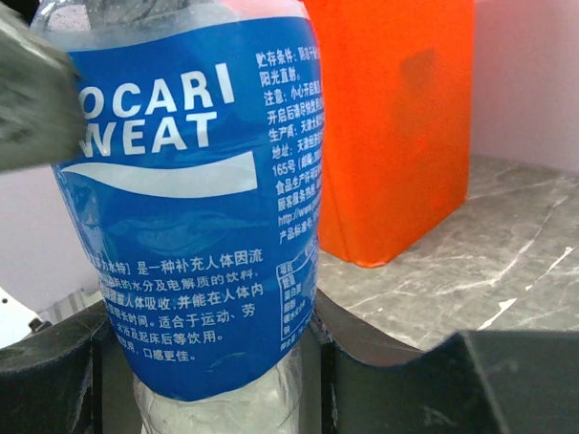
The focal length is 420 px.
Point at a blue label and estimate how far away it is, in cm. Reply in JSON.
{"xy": [192, 184], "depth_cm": 7.2}
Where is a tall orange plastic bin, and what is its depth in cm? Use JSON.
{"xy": [395, 43], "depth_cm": 44.5}
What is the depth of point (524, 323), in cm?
43.6
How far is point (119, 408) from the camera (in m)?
0.099
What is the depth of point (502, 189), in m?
0.630
